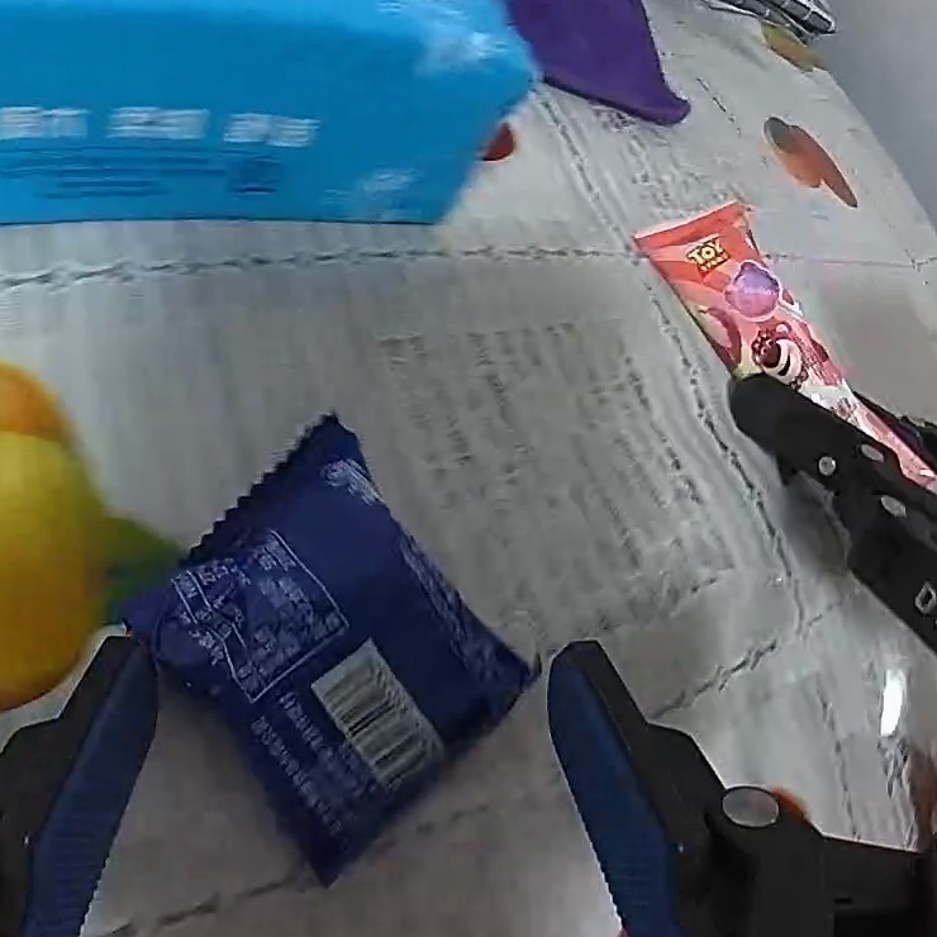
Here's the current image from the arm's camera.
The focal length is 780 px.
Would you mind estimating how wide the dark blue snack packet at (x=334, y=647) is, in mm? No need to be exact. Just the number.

41

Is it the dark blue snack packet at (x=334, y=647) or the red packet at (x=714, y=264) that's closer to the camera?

dark blue snack packet

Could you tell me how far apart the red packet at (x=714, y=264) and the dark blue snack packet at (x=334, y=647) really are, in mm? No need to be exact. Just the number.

171

